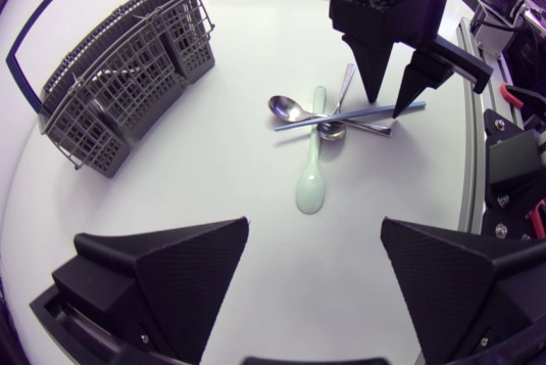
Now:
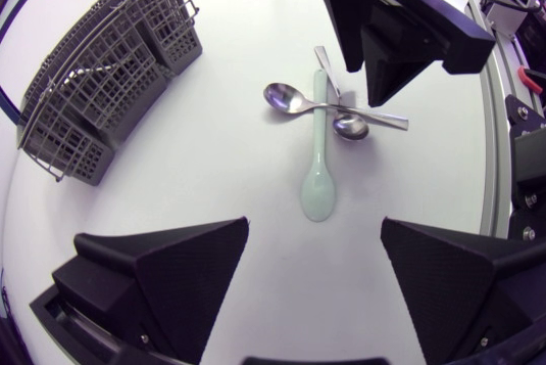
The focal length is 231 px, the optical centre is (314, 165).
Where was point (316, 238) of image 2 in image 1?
[309, 228]
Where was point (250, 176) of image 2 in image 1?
[254, 173]
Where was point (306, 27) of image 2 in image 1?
[308, 46]
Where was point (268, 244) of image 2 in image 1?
[267, 231]
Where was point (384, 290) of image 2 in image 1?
[367, 277]
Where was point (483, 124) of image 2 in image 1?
[464, 135]
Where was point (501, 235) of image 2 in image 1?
[475, 231]
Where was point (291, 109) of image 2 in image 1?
[290, 118]
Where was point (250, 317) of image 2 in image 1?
[247, 296]
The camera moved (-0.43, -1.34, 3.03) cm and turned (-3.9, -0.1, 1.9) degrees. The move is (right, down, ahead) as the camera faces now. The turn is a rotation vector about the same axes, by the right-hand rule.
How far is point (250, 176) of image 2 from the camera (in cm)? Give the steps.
In image 1: (254, 173)
Lens distortion: small
Corrected for the turn = (254, 173) rotated by (3.9, 0.1, -1.9) degrees = (254, 159)
Disparity in y = 159 - 176 = -17 px
Pixels from centre = 159 - 165 = -6 px
Depth = (focal length · move down - pixels from centre · move ahead) / disparity = (231 · (-1.34) - (-6) · 3.03) / (-17) = (-309.54 - (-18.18)) / (-17) = -291.36 / (-17) = 17.1 cm
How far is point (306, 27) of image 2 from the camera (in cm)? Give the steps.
In image 1: (308, 46)
Lens distortion: too large to triangulate
Depth ≈ 24.5 cm
